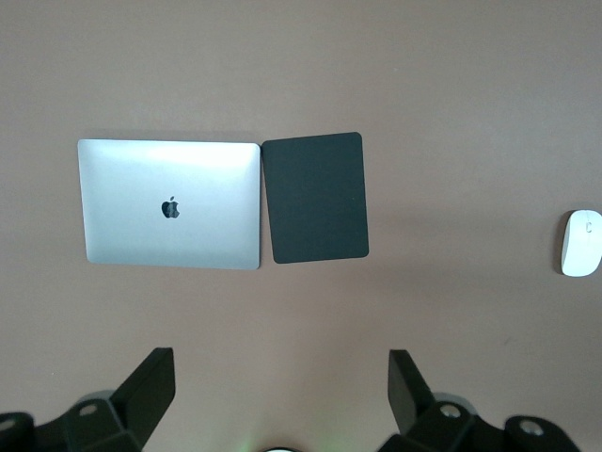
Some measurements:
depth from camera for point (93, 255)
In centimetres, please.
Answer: About 63.4cm
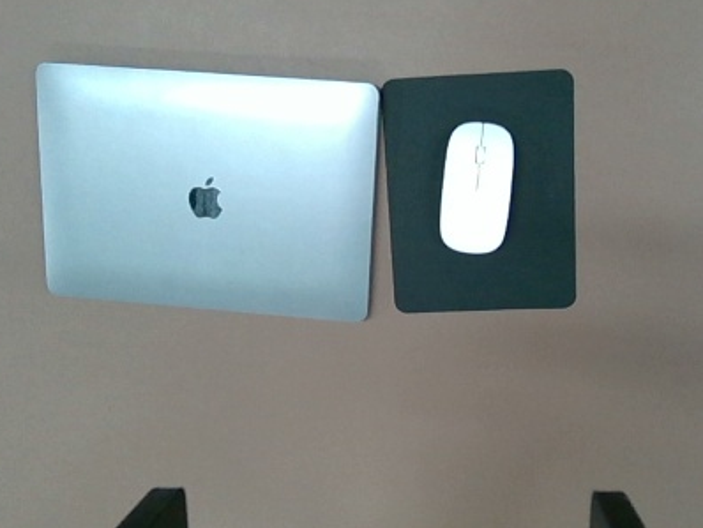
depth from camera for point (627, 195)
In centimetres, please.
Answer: About 57.4cm
